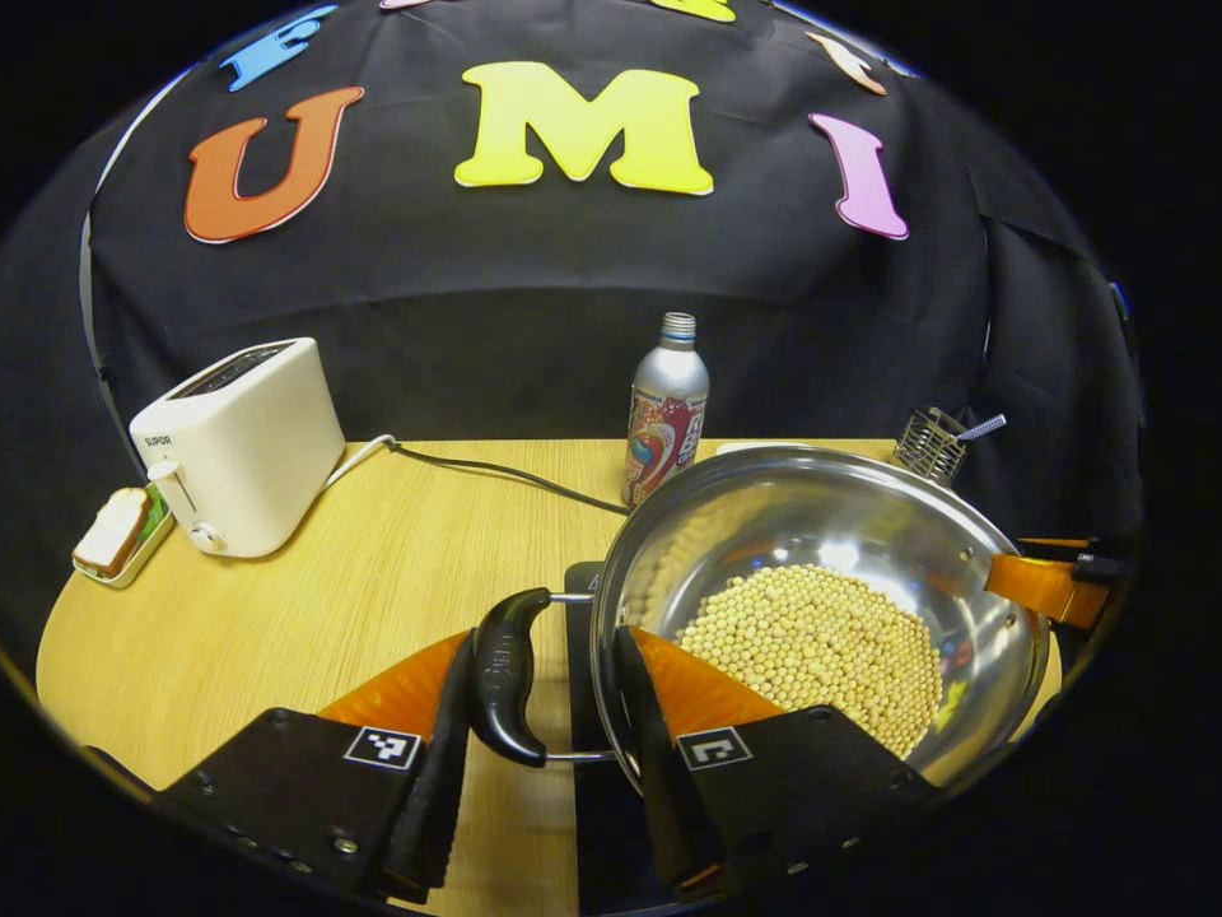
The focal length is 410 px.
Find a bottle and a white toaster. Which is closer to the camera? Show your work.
Bottle: at (674, 380), depth ≈ 28.1 cm
White toaster: at (238, 437), depth ≈ 23.8 cm
Comparison: 23.8 < 28.1
Answer: white toaster
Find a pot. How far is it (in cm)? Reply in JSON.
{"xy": [775, 504], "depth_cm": 21.7}
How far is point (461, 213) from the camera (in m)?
0.410
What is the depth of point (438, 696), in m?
0.096
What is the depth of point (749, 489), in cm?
21.1
